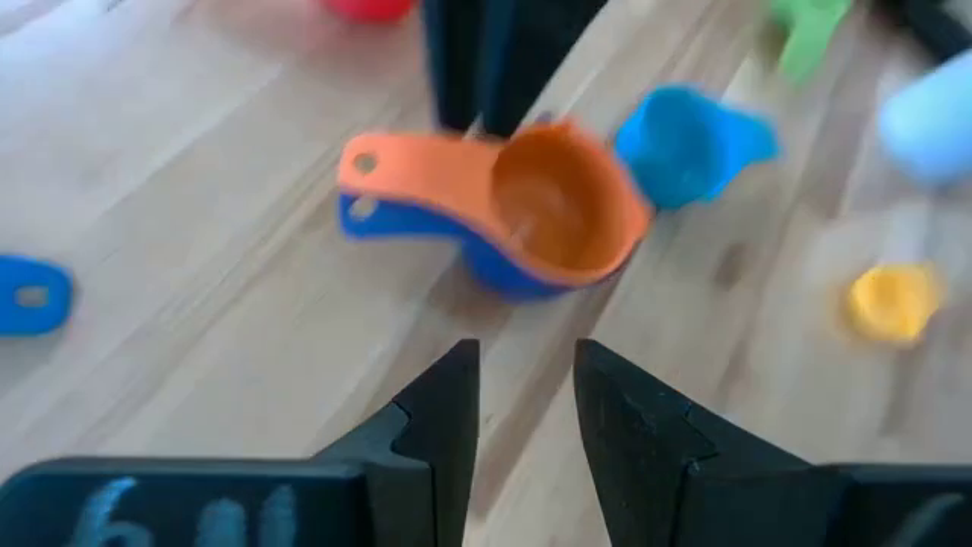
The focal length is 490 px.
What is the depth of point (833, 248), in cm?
37.7
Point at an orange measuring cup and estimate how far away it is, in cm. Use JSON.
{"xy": [535, 198], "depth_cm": 24.7}
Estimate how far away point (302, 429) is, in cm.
21.9
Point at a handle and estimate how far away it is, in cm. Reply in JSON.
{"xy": [35, 281], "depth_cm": 19.4}
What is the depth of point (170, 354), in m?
0.209
